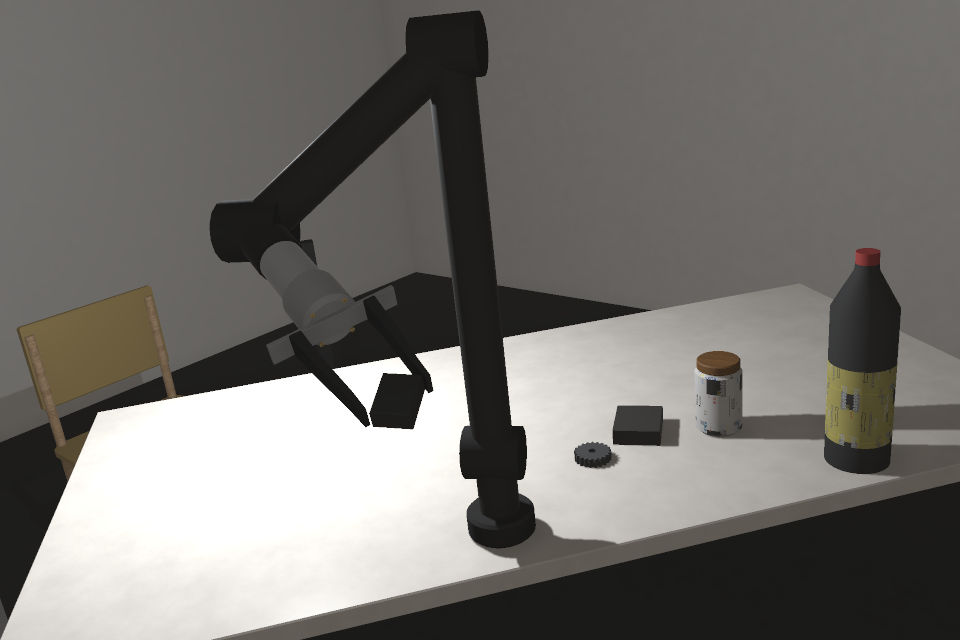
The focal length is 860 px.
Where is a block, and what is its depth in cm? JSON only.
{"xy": [397, 401], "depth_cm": 73.5}
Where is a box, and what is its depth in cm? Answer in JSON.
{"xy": [638, 425], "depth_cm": 134.8}
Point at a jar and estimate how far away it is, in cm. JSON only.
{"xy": [718, 393], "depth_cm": 130.9}
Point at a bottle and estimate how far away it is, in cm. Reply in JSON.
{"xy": [862, 369], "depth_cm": 115.0}
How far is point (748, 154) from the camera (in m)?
3.898
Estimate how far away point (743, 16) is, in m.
3.711
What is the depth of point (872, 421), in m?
1.173
